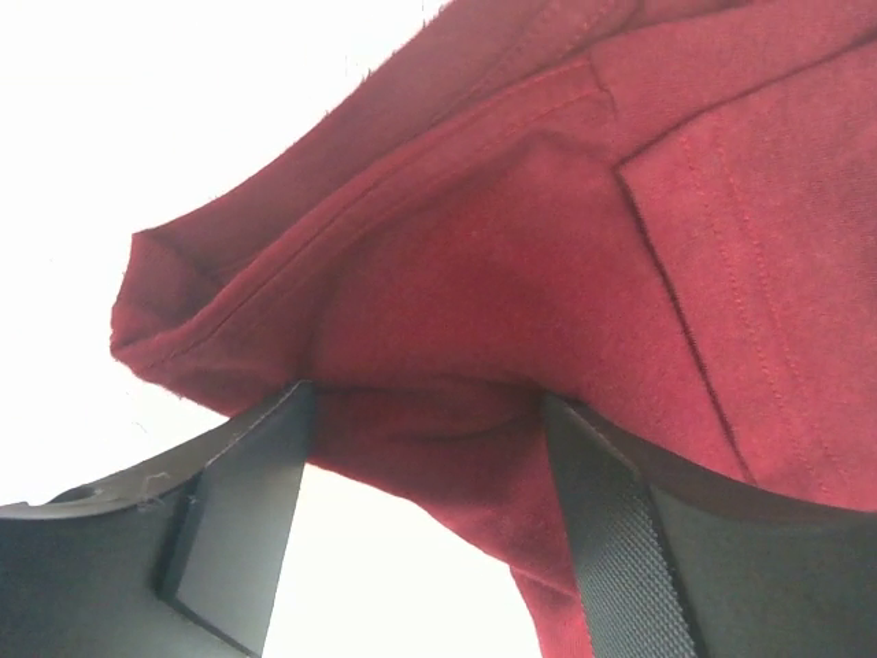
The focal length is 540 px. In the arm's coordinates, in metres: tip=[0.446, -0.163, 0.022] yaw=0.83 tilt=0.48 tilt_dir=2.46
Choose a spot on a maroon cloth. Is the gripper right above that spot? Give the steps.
Maroon cloth: at (598, 202)
Spot straight below the gripper: (422, 399)
Offset right in the image ≈ 0.041 m
Offset up in the image ≈ 0.055 m
Image right, in the arm's axes = (cos(yaw), sin(yaw)) = (cos(0.83), sin(0.83)) = (0.675, 0.738)
Image up, in the arm's axes = (-sin(yaw), cos(yaw)) = (-0.738, 0.675)
Move = offset right × image right + offset up × image up = 0.041 × (0.675, 0.738) + 0.055 × (-0.738, 0.675) = (-0.013, 0.067) m
Target = tip + move = (0.446, -0.163) + (-0.013, 0.067) = (0.433, -0.096) m
Length of the move = √((-0.013)² + 0.067²) = 0.068 m
Lined up (within 0.02 m)? 0.068 ≥ 0.02, so no
